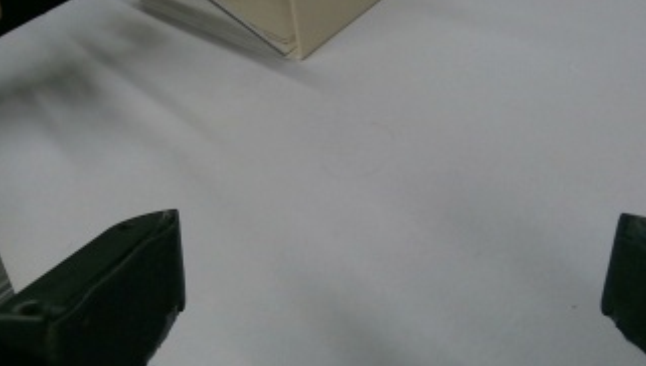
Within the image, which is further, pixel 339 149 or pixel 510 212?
pixel 339 149

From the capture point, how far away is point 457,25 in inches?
10.50

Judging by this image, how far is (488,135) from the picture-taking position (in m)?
0.20

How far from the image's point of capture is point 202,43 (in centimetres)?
34.8

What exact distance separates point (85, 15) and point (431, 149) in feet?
1.39

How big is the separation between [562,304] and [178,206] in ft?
0.60

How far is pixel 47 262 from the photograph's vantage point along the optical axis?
235 millimetres

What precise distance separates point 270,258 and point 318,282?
0.090 feet

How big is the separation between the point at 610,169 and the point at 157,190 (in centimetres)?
22.2

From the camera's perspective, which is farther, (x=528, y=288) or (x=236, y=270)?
(x=236, y=270)

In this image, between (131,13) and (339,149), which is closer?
(339,149)

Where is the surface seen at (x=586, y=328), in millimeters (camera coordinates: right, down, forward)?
(86, 47, 136)

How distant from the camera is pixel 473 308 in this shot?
152mm

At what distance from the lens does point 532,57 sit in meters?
0.23

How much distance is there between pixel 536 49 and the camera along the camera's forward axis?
23.1 centimetres

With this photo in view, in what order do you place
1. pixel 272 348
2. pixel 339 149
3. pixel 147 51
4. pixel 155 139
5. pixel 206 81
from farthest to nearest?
1. pixel 147 51
2. pixel 206 81
3. pixel 155 139
4. pixel 339 149
5. pixel 272 348

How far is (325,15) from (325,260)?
176 mm

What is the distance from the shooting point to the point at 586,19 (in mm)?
235

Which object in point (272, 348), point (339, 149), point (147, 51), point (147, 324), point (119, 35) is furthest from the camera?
point (119, 35)

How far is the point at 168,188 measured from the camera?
0.807 feet

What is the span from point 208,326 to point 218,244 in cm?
4.1

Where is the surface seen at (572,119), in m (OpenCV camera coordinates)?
(0.113, -0.029, 0.192)

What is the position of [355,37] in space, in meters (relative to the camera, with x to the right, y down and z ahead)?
(0.022, -0.097, 0.291)
